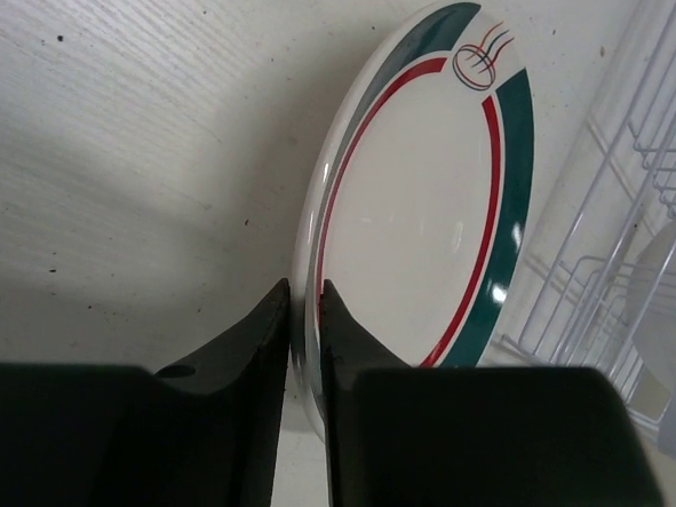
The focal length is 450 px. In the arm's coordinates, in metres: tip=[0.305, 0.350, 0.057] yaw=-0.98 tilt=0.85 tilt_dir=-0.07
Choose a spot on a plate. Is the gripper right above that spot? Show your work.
Plate: at (427, 189)
Where the gripper would land: (248, 259)
Error right in the image ≈ 0.101 m
Error up in the image ≈ 0.021 m
Image right, in the arm's axes = (cos(yaw), sin(yaw)) = (cos(-0.98), sin(-0.98)) = (0.557, -0.830)
Image up, in the arm's axes = (-sin(yaw), cos(yaw)) = (0.830, 0.557)
Move = error right × image right + error up × image up = 0.101 × (0.557, -0.830) + 0.021 × (0.830, 0.557) = (0.074, -0.072) m
Goal = tip + move = (0.305, 0.350) + (0.074, -0.072) = (0.379, 0.278) m
Length of the move = √(0.074² + (-0.072)²) = 0.103 m
Lined up (within 0.02 m)? 0.103 ≥ 0.02, so no
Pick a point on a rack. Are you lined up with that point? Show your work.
Rack: at (633, 247)
Where the gripper would land: (248, 259)
Error right in the image ≈ 0.411 m
Error up in the image ≈ -0.059 m (measured parallel to the ground, though from here the point appears above the landing spot)
Image right, in the arm's axes = (cos(yaw), sin(yaw)) = (cos(-0.98), sin(-0.98)) = (0.557, -0.830)
Image up, in the arm's axes = (-sin(yaw), cos(yaw)) = (0.830, 0.557)
Move = error right × image right + error up × image up = 0.411 × (0.557, -0.830) + (-0.059) × (0.830, 0.557) = (0.180, -0.374) m
Goal = tip + move = (0.305, 0.350) + (0.180, -0.374) = (0.485, -0.024) m
Length of the move = √(0.180² + (-0.374)²) = 0.415 m
Lined up (within 0.02 m)? 0.415 ≥ 0.02, so no
